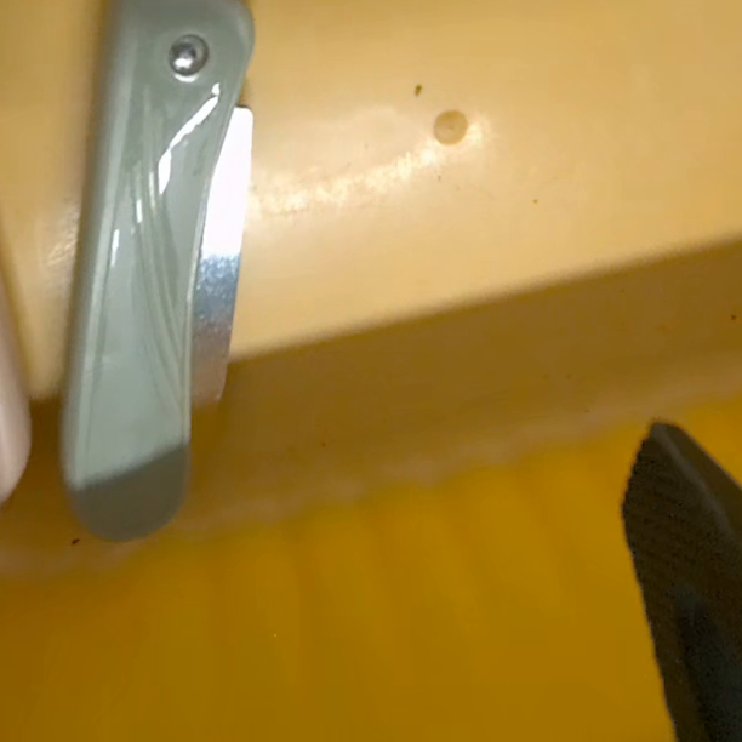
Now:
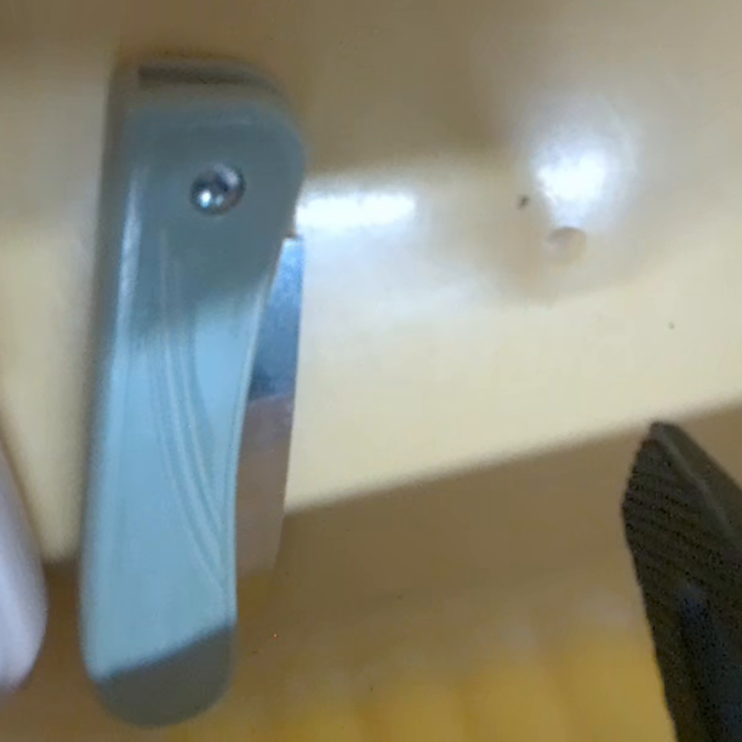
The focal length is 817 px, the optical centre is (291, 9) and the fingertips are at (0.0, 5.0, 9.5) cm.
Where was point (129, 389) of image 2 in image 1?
[113, 221]
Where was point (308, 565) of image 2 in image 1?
[249, 405]
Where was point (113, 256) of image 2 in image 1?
[105, 112]
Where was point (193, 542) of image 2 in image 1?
[158, 366]
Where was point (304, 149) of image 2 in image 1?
[253, 32]
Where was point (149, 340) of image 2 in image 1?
[133, 184]
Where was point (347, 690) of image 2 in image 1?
[279, 515]
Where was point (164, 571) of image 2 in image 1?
[133, 391]
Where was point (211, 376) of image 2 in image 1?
[177, 213]
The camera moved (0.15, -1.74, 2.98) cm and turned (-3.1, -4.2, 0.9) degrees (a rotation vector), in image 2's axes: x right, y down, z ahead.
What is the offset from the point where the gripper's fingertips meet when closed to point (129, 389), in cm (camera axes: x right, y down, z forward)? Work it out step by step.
Same point in image 1: (113, 221)
Lens distortion: small
With the camera's turn undone = (113, 221) rotated by (3.1, 4.2, -0.9) degrees = (180, 174)
Parallax in y = 174 − 389 = -215 px
Pixels from centre = 174 − 9 = 165 px
Depth = (focal length × move down − pixels from centre × move ahead) / parallax = (817 × (-1.74) − 165 × 2.98) / (-215) = (-1421.58 − 491.7) / (-215) = -1913.28 / (-215) = 8.9 cm
Right of the camera ≈ -1.8 cm
Down from the camera ≈ 3.9 cm
Offset = (right, down, depth) − fingertips = (-1.8, 3.9, 8.9) − (0.0, 5.0, 9.5) = (-1.8, -1.1, -0.6) cm
Would closing now pinch that exact spot? maybe
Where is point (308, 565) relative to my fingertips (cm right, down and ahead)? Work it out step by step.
Same point in image 1: (249, 405)
Lens distortion: small
With the camera's turn undone = (249, 405) rotated by (3.1, 4.2, -0.9) degrees = (315, 352)
Parallax in y = 352 − 565 = -213 px
Pixels from centre = 352 − 9 = 343 px
Depth = (focal length × move down − pixels from centre × move ahead) / parallax = (817 × (-1.74) − 343 × 2.98) / (-213) = (-1421.58 − 1022.14) / (-213) = -2443.72 / (-213) = 11.5 cm
Right of the camera ≈ 0.2 cm
Down from the camera ≈ 7.4 cm
Offset = (right, down, depth) − fingertips = (0.2, 7.4, 11.5) − (0.0, 5.0, 9.5) = (0.2, 2.4, 2.0) cm
Would closing now pinch that exact spot? no
